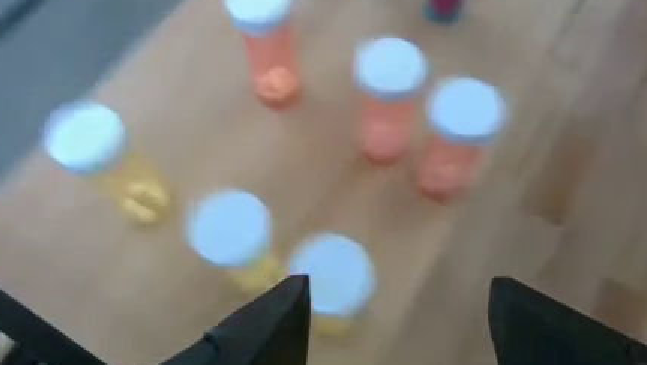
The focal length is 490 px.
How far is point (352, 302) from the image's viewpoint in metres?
0.15

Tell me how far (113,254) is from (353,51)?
0.512 feet

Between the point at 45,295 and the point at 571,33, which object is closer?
the point at 45,295

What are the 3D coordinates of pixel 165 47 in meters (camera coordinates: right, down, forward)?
(-0.084, -0.072, 0.274)

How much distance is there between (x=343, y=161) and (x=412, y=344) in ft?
0.55

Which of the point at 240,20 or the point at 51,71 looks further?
the point at 51,71

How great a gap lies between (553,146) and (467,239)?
0.12 meters

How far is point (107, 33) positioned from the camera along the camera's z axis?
5.262ft

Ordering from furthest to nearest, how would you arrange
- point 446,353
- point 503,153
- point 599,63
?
1. point 599,63
2. point 503,153
3. point 446,353

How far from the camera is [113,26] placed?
5.299 ft

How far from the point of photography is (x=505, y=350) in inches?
3.63

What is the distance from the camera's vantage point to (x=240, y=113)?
0.25m

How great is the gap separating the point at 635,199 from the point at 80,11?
172.7cm

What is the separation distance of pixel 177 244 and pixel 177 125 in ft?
0.21

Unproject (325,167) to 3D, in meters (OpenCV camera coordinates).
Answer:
(0.001, -0.007, 0.236)

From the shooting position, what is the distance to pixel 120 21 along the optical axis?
5.325ft

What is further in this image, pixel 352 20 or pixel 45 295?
pixel 352 20

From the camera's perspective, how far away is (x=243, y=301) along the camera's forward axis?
8.23 inches

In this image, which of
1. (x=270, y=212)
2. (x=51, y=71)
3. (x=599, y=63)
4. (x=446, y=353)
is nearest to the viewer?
(x=270, y=212)

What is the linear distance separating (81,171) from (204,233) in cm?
5.2

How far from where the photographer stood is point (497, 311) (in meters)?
0.10

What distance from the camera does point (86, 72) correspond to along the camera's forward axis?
154.0cm

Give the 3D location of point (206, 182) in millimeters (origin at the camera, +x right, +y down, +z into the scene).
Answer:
(-55, 0, 236)
